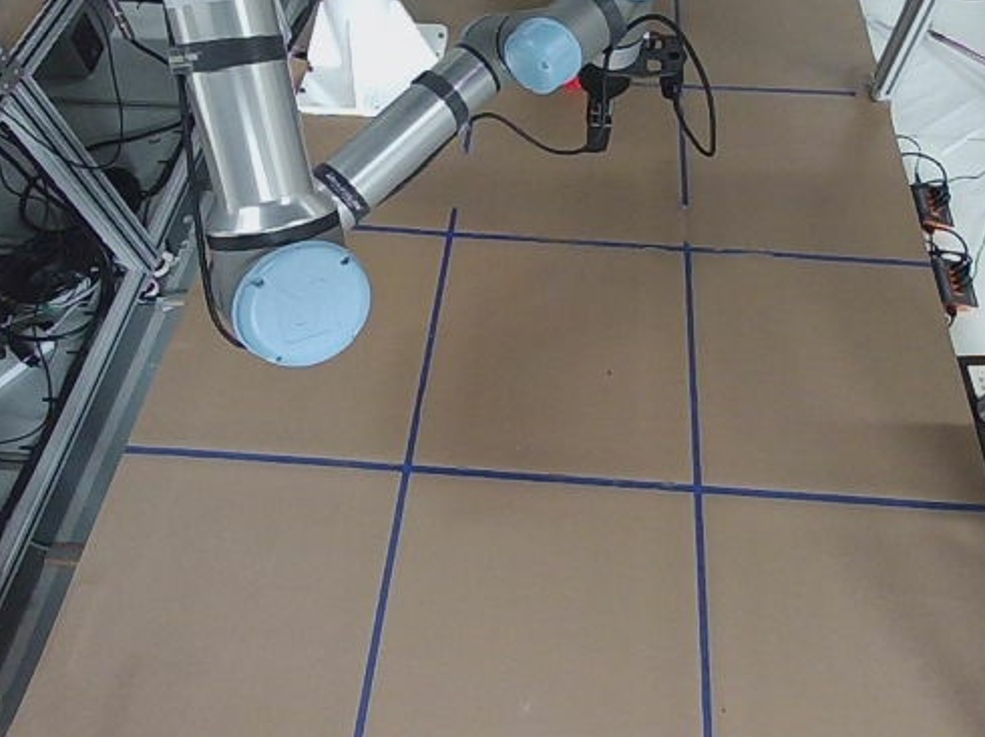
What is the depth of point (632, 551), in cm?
96.3
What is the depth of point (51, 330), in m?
1.956
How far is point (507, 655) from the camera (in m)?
0.893
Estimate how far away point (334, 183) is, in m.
0.801
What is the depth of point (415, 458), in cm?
103.2
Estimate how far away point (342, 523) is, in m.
0.981
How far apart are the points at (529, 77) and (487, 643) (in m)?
0.677
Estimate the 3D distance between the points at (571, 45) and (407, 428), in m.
0.590
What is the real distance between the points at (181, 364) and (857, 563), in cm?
99.5
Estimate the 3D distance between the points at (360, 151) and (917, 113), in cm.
126.7
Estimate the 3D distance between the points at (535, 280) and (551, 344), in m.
0.119
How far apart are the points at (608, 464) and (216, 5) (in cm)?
74.5
